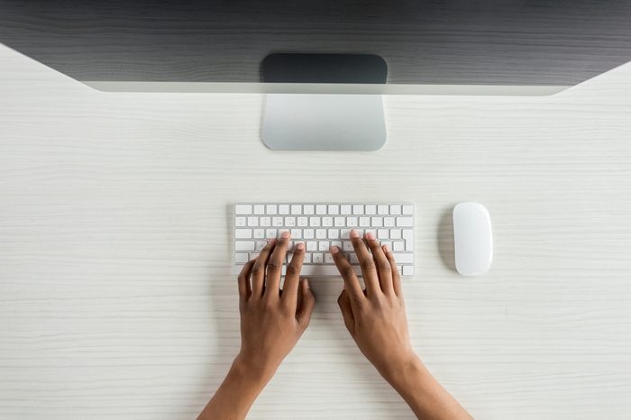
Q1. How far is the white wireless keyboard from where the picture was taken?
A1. 79.6 centimetres

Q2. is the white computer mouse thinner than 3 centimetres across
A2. No

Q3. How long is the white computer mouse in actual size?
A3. 11.2 centimetres

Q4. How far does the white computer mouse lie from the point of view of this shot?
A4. 78.7 centimetres

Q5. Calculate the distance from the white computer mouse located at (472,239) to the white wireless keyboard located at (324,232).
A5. 23.0 centimetres

